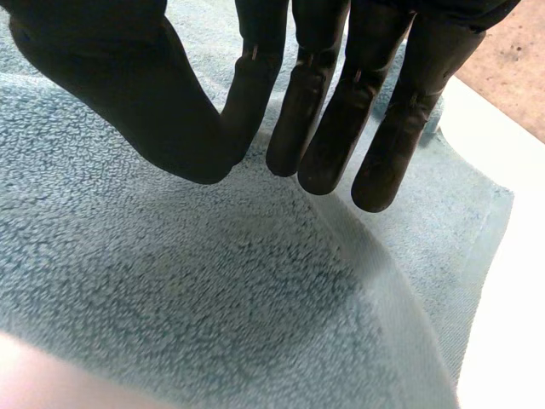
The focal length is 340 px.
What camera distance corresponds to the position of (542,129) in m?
0.499

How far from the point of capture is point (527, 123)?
509 millimetres

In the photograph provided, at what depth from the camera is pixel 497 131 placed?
479mm

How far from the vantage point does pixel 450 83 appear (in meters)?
0.531

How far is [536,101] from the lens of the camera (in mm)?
496

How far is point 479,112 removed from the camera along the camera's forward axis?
499 millimetres

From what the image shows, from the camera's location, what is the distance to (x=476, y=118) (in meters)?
0.483

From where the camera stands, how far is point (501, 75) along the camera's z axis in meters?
0.517

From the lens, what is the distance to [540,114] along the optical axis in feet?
1.628
